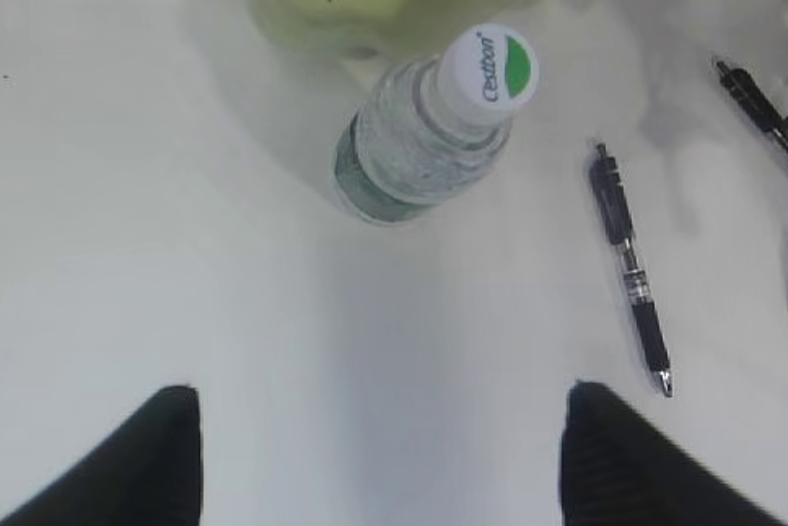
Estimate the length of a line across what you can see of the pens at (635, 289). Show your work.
Real span ≈ 14.8 cm
Endpoints: (596, 145), (664, 397)
Span in the image = √((664 - 596)² + (397 - 145)²) = 261 px
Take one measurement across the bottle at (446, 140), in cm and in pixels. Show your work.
Real span ≈ 5.6 cm
Endpoints: (407, 64), (469, 184)
Span in the image = √((469 - 407)² + (184 - 64)²) = 135 px
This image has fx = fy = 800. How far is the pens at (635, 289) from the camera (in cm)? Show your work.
Distance = focal length × real span / span in the image = 800 × 14.8 / 261 = 45.4 cm
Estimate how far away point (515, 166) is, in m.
0.455
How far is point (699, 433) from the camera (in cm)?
45.6
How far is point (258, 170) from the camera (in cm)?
42.4
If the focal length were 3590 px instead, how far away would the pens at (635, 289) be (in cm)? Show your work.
Distance = focal length × real span / span in the image = 3590 × 14.8 / 261 = 203.6 cm
